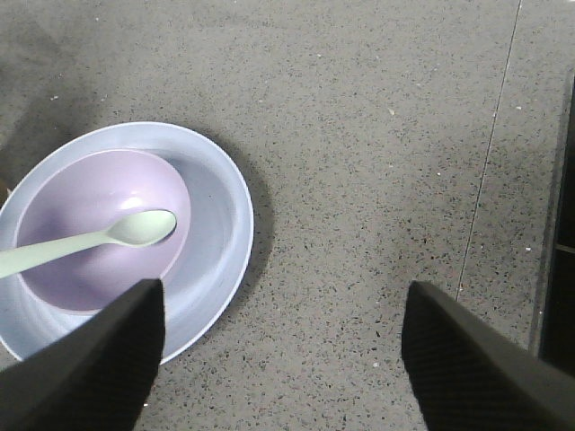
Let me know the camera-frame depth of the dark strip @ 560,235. 34.1 cm
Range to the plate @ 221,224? 36.9 cm
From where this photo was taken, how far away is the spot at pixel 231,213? 36.7 cm
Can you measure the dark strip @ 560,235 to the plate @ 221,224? 26.3 cm
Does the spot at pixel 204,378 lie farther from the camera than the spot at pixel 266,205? no
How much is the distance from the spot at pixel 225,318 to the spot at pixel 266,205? 10.0 cm
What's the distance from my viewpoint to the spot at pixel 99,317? 9.4 cm
